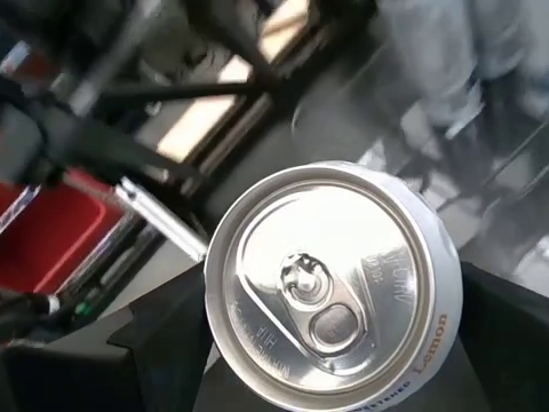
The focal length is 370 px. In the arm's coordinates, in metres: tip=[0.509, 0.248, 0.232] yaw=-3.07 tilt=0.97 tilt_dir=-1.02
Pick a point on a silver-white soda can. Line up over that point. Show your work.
Silver-white soda can: at (333, 270)
Spot straight below the gripper: (335, 270)
Error right in the picture ≈ 0.011 m
Error up in the picture ≈ -0.008 m
Picture right, in the arm's axes = (cos(yaw), sin(yaw)) = (cos(-3.07), sin(-3.07)) = (-0.997, -0.072)
Picture up, in the arm's axes = (-sin(yaw), cos(yaw)) = (0.072, -0.997)
Move = error right * picture right + error up * picture up = 0.011 * (-0.997, -0.072) + (-0.008) * (0.072, -0.997) = (-0.012, 0.007) m
Goal = tip + move = (0.509, 0.248) + (-0.012, 0.007) = (0.497, 0.255) m
Distance to move = sqrt((-0.012)^2 + 0.007^2) = 0.014 m
Lined up already (within 0.02 m)? 0.014 < 0.02, so yes
